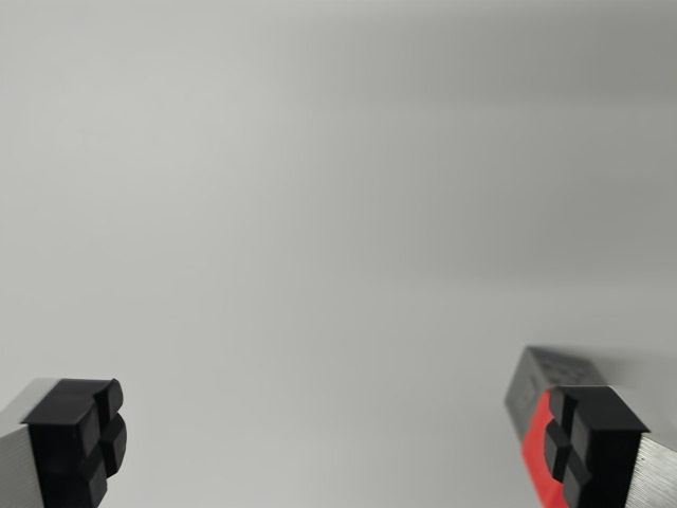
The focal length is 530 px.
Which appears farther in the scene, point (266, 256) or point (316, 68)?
point (266, 256)

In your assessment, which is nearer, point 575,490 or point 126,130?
point 575,490

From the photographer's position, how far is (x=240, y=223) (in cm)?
39.6

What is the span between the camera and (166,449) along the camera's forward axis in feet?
1.53

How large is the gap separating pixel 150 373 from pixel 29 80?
0.23 meters

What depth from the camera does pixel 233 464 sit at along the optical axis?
471 millimetres

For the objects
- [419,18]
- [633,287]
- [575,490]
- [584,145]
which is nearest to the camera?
[575,490]

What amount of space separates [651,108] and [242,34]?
0.28 m

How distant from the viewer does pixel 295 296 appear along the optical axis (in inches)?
16.34

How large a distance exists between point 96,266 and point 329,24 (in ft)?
0.81

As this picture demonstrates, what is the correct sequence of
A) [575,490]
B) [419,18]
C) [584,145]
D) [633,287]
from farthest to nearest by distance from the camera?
[633,287] > [584,145] > [419,18] > [575,490]

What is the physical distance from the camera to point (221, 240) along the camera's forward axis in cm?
40.1

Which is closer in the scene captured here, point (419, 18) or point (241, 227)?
point (419, 18)

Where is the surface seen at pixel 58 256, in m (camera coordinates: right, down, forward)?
(-0.218, 0.001, 0.409)

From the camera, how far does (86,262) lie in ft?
1.35

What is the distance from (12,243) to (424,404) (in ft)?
1.13

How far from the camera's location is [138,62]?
1.183 ft

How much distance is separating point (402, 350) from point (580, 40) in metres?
0.25

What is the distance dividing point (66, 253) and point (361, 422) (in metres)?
0.27

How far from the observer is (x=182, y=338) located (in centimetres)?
43.0

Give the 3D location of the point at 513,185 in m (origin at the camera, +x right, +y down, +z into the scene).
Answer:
(0.118, -0.049, 0.380)

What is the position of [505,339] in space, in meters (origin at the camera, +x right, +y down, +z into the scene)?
(0.124, 0.066, 0.422)

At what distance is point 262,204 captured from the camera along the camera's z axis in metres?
0.39
